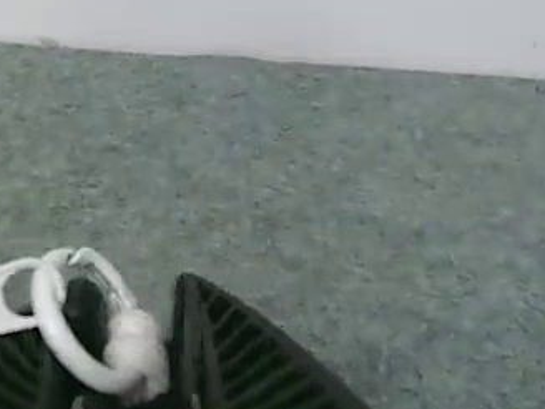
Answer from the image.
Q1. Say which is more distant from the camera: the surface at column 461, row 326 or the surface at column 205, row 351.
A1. The surface at column 461, row 326.

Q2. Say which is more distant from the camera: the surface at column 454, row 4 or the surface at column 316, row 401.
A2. The surface at column 454, row 4.

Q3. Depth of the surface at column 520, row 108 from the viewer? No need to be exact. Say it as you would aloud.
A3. Forty-four centimetres.

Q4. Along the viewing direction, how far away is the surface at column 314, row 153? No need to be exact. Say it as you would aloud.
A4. Forty centimetres.

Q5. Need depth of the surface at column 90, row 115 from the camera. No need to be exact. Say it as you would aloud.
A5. Thirty-nine centimetres.

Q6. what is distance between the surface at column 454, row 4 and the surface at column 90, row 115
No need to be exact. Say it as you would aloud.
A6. Twenty-one centimetres.

